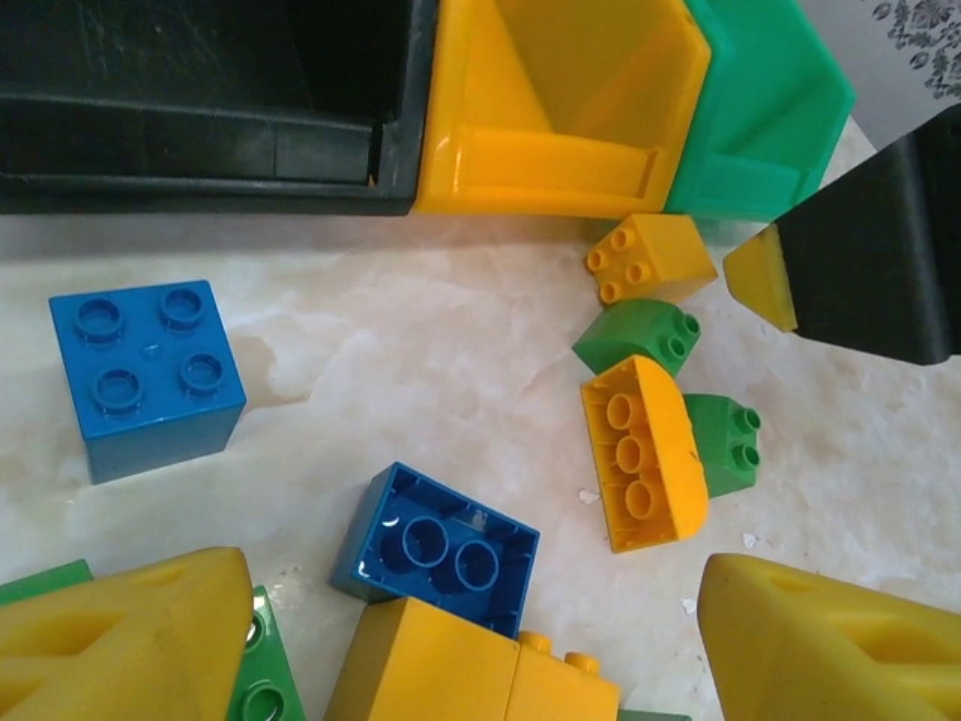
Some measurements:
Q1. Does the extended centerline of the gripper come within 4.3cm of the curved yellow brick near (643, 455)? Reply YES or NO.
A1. NO

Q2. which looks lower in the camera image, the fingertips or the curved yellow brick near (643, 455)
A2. the fingertips

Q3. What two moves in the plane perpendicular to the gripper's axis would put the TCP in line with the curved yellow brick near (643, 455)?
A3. right by 5.8cm; down by 4.5cm

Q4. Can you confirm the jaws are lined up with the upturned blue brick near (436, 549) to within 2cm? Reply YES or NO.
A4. NO

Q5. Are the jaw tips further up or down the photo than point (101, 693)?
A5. up

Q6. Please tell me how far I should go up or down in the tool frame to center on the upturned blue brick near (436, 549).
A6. down by 4.1cm

